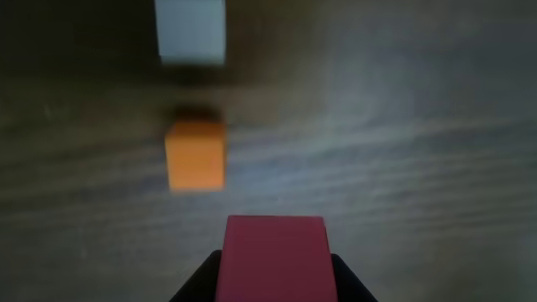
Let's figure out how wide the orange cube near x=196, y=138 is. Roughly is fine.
About 3 cm
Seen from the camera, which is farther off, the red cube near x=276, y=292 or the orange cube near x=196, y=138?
The orange cube
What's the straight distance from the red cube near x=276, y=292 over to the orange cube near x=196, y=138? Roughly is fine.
About 10 cm
